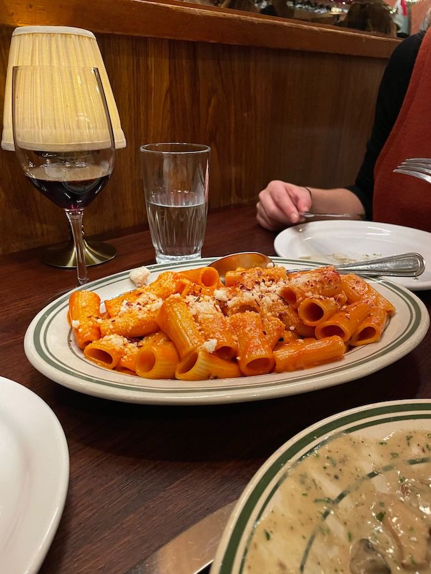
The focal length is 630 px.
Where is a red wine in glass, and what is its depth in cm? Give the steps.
Location: (70, 188)
Opposite edges: (29, 180), (105, 184)
Size in pixels = √((105 - 29)² + (184 - 180)²) = 76 px
Actual size ≈ 6.6 cm
Distance = focal length · actual size / size in pixels = 630 · 6.6 / 76 = 54.7 cm
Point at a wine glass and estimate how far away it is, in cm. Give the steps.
Location: (64, 138)
Opposite edges: (48, 66), (87, 280)
Size in pixels = √((87 - 48)² + (280 - 66)²) = 218 px
Actual size ≈ 19.1 cm
Distance = focal length · actual size / size in pixels = 630 · 19.1 / 218 = 55.2 cm
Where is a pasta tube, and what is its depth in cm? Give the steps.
Location: (308, 354)
Opposite edges: (275, 361), (345, 345)
Size in pixels = √((345 - 275)² + (361 - 345)²) = 72 px
Actual size ≈ 4.7 cm
Distance = focal length · actual size / size in pixels = 630 · 4.7 / 72 = 41.1 cm
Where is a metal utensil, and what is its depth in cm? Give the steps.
Location: (359, 266)
Opposite edges: (208, 264), (424, 266)
Size in pixels = √((424 - 208)² + (266 - 264)²) = 216 px
Actual size ≈ 18.4 cm
Distance = focal length · actual size / size in pixels = 630 · 18.4 / 216 = 53.7 cm
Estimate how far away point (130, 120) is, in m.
0.720
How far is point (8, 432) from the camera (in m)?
0.350
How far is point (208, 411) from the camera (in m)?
0.402
